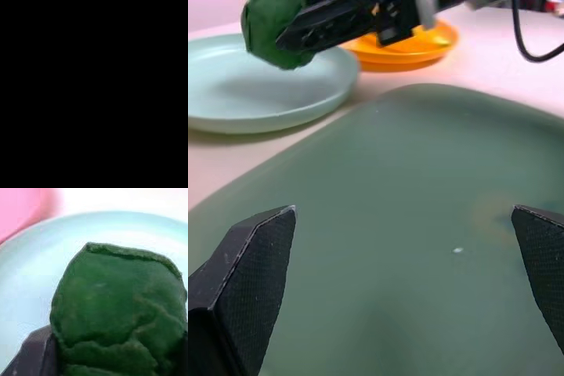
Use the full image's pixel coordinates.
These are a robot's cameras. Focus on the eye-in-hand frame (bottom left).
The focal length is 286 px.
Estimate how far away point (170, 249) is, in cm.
22.1
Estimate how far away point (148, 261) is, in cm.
8.5
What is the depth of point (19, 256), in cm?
19.5
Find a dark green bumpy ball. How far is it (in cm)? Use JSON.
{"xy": [118, 328], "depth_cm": 7.4}
